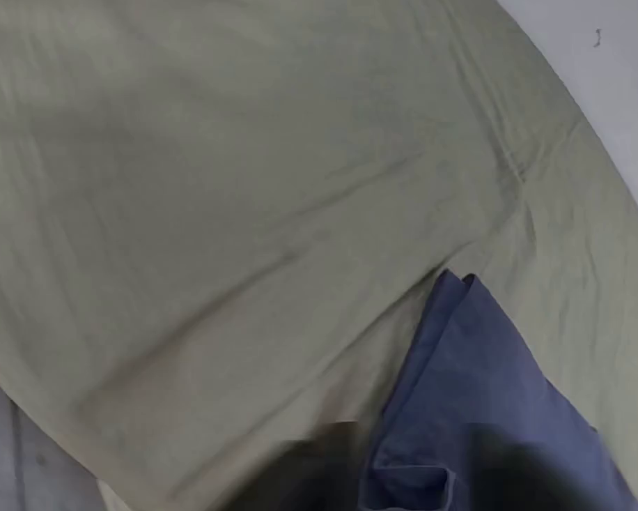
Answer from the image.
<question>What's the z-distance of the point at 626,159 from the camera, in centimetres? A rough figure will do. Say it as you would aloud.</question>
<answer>ninety centimetres</answer>
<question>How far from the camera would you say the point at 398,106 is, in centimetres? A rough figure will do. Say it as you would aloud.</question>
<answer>thirty-three centimetres</answer>
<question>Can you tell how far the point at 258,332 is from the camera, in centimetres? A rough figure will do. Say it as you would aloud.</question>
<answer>eighteen centimetres</answer>
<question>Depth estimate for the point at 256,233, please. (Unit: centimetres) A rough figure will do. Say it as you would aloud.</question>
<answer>twenty centimetres</answer>
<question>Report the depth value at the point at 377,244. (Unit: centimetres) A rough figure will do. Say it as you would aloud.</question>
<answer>twenty-five centimetres</answer>
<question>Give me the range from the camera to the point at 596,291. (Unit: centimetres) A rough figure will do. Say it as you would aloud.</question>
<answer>forty-four centimetres</answer>
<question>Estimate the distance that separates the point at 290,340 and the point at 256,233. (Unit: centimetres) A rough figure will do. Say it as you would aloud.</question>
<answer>six centimetres</answer>
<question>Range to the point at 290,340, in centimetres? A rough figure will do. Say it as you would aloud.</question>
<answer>nineteen centimetres</answer>
